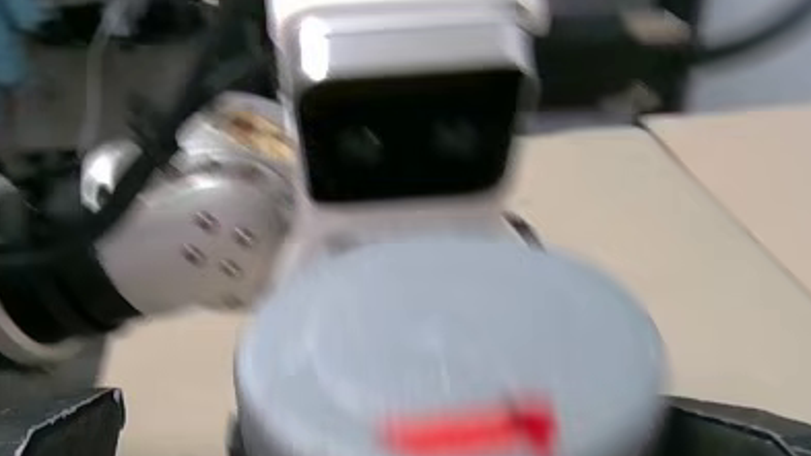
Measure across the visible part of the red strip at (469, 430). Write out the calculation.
True span ≈ 1.8 cm
Edges: (382, 429), (556, 432)
Span in the image = √((556 − 382)² + (432 − 429)²) = 174 px
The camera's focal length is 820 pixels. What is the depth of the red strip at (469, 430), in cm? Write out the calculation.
Distance = focal length × true span ÷ span in the image = 820 × 1.8 ÷ 174 = 8.5 cm
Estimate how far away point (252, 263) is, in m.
0.26
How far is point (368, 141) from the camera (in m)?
0.15
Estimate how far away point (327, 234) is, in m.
0.17
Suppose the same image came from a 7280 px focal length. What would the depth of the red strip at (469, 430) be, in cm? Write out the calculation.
Distance = focal length × true span ÷ span in the image = 7280 × 1.8 ÷ 174 = 75.3 cm
